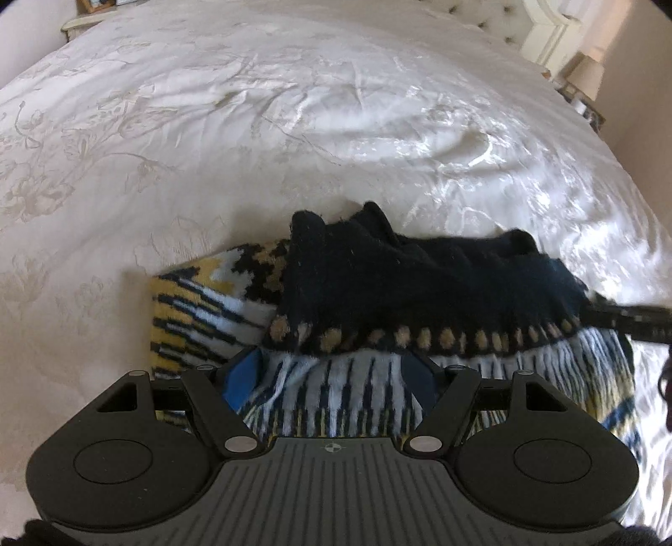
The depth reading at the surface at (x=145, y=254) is 165 millimeters.
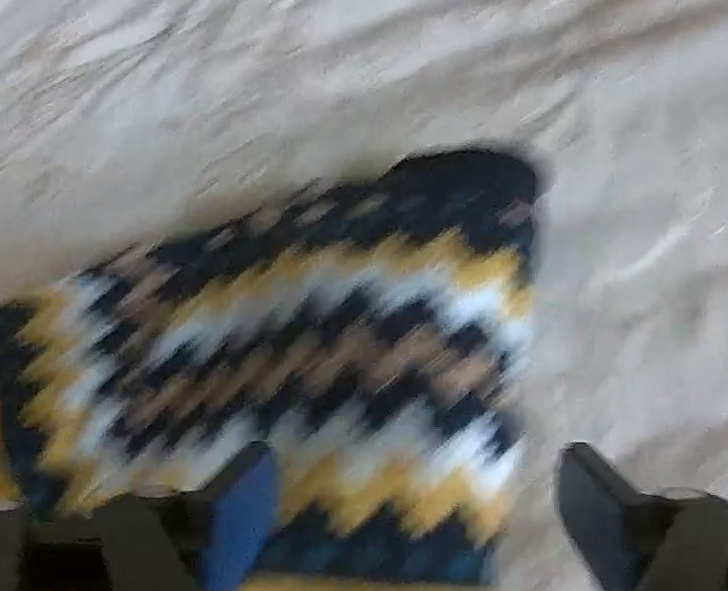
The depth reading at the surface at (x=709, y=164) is 257 millimeters.
